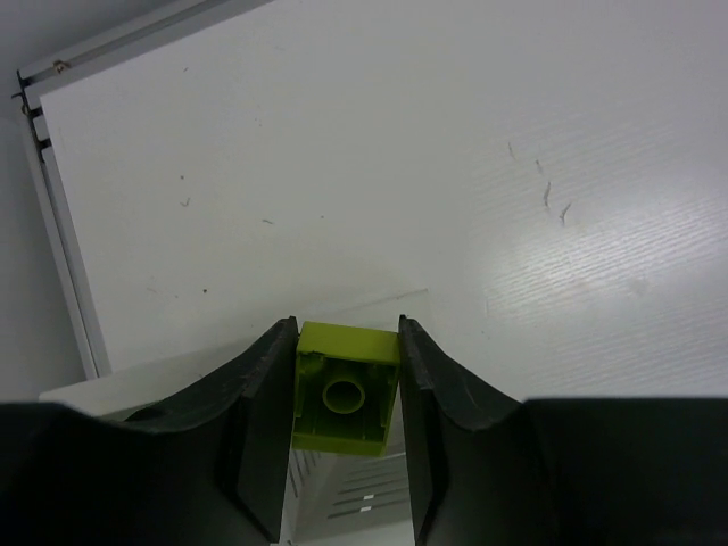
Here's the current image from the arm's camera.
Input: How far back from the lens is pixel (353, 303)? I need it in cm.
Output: 32.1 cm.
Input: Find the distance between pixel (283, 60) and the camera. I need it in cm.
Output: 34.0 cm.
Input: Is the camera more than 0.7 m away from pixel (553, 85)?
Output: No.
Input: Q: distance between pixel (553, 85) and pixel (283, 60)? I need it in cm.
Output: 20.0 cm.
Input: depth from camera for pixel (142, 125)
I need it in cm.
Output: 35.1 cm.
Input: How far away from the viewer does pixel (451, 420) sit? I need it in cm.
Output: 6.4 cm.
